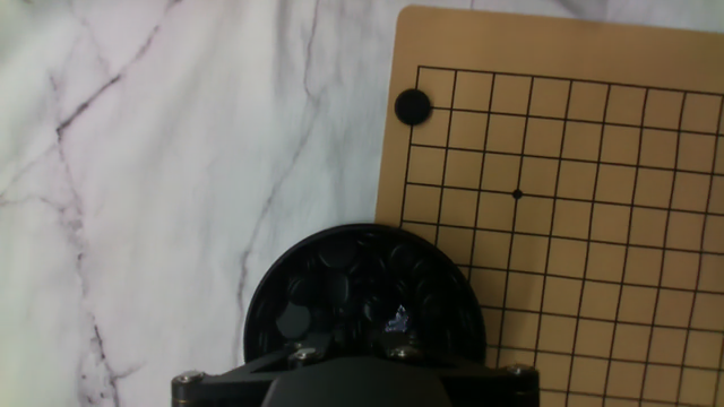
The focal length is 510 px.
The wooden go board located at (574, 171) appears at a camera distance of 12.1 inches.
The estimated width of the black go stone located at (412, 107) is 0.9 inches.
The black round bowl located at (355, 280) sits 10.8 inches from the camera.
